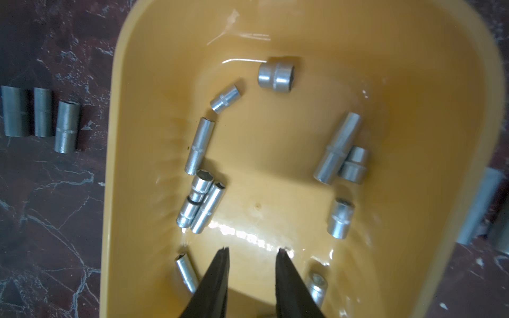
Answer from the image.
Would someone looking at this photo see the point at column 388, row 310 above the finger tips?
no

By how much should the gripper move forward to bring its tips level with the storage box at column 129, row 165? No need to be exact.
0.03 m

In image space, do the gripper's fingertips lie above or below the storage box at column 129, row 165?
below

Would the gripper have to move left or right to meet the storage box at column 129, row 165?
left

